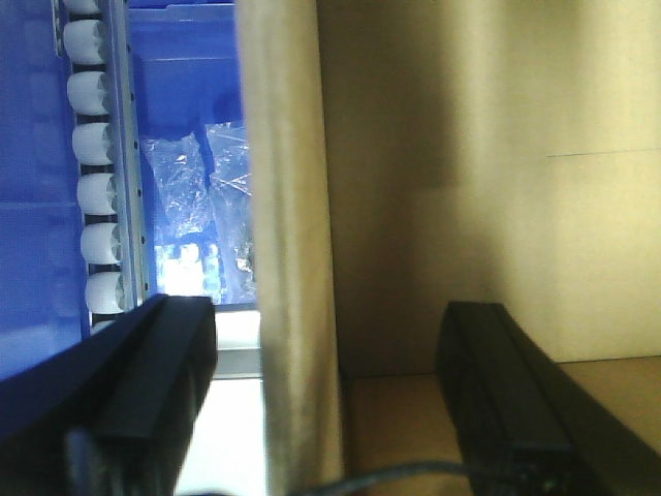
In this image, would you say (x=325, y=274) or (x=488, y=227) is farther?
(x=488, y=227)

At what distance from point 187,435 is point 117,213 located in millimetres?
307

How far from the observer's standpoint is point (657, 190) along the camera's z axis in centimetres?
28.0

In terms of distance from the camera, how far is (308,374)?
0.09 m

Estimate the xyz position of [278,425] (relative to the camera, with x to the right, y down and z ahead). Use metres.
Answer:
(-0.006, 0.032, 0.083)

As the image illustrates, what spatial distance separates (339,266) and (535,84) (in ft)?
0.47

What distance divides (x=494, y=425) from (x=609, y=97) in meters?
0.26

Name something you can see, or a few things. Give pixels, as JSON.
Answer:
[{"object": "blue bin", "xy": [187, 83]}]

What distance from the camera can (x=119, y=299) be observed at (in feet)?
1.21

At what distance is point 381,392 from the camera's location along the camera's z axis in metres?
0.26

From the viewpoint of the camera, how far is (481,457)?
8.2cm

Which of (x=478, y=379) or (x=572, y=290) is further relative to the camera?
(x=572, y=290)

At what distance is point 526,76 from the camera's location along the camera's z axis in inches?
10.86

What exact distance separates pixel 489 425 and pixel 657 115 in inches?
10.59

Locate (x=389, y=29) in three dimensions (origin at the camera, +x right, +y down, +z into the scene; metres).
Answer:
(0.038, -0.105, 0.275)

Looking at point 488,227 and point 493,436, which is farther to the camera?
point 488,227

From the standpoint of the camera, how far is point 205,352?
0.339 ft

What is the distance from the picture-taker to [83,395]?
73mm
